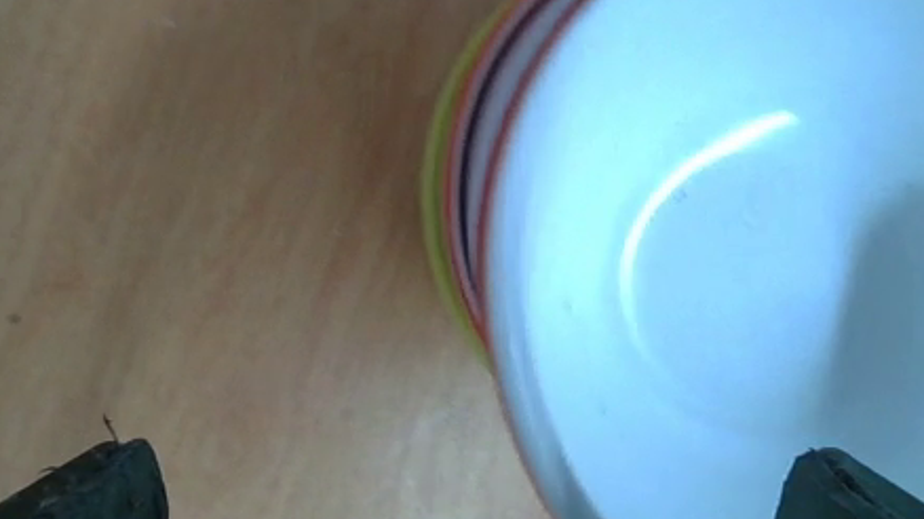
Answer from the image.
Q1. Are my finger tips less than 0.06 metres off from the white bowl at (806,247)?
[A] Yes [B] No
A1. [B]

